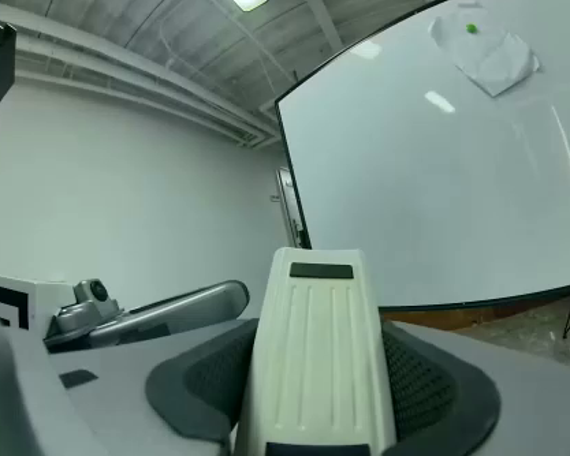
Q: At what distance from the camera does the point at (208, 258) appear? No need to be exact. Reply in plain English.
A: From where the picture was taken, the point at (208, 258) is about 210 cm away.
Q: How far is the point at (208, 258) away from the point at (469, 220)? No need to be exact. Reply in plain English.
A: Measured in 3D, the distance from the point at (208, 258) to the point at (469, 220) is 214 cm.
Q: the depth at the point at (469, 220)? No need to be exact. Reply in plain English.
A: Measured from the camera, the point at (469, 220) is 40 cm away.
